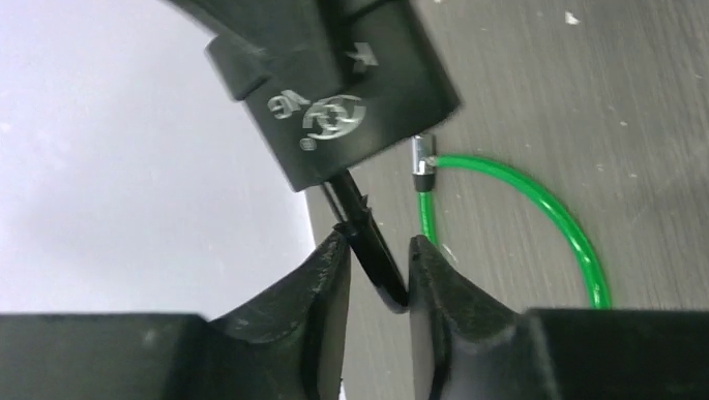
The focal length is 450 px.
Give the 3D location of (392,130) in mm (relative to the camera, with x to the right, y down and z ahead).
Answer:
(10, -17, 109)

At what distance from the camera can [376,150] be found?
113 mm

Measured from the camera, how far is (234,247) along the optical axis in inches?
27.66

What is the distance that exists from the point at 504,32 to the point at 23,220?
0.61 meters

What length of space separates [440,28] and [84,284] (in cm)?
54.9

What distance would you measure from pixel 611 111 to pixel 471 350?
0.972 ft

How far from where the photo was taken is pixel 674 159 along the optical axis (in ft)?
0.84

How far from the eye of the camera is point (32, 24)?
62.0cm

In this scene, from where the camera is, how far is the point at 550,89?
0.32 m

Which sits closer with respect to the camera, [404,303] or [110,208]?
[404,303]

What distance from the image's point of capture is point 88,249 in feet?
2.02

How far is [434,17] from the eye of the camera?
16.43 inches

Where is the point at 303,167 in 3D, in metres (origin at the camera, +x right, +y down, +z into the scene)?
(-0.014, -0.009, 0.123)

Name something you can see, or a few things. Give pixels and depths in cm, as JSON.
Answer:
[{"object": "thin stem", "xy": [358, 211], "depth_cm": 13.1}]

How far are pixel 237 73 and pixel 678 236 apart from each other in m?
0.28

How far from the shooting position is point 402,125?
0.355 ft

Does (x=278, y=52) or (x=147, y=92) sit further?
(x=147, y=92)

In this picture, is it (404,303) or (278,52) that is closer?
(278,52)
